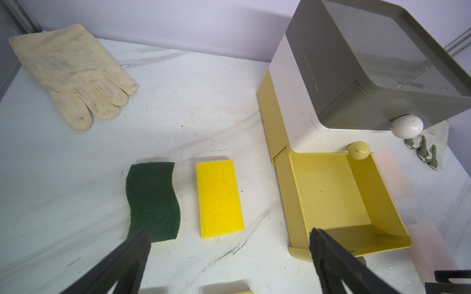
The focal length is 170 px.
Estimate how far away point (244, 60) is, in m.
0.475
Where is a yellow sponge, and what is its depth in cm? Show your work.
Location: (221, 218)
Endpoints: (199, 200), (239, 197)
Span in the image = sqrt((239 - 199)**2 + (200 - 197)**2) = 40 px
Physical span ~ 6.7 cm
Depth = focal length * physical span / span in the image = 170 * 6.7 / 40 = 28.5 cm
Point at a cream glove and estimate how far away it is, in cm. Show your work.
Location: (67, 62)
Endpoints: (46, 89), (102, 46)
Span in the image = sqrt((102 - 46)**2 + (89 - 46)**2) = 71 px
Physical span ~ 13.8 cm
Depth = focal length * physical span / span in the image = 170 * 13.8 / 71 = 33.0 cm
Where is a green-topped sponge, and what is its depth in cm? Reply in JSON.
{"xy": [154, 206], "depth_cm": 24.5}
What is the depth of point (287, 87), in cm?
29.4
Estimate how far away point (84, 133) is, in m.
0.289
